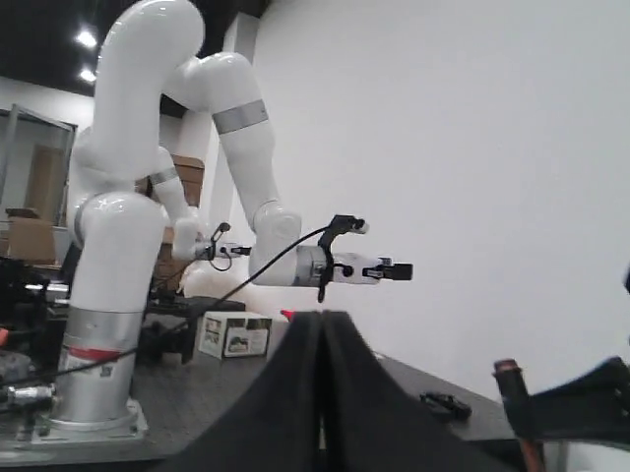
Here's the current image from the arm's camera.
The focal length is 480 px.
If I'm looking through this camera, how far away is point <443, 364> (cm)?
That's 117.9 cm.

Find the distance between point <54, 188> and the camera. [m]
Approximately 3.757 m.

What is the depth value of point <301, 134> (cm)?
It's 207.6 cm away.

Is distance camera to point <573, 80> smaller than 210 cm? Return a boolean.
True

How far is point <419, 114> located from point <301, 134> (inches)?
The distance is about 31.3 in.

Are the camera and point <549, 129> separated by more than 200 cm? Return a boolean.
False

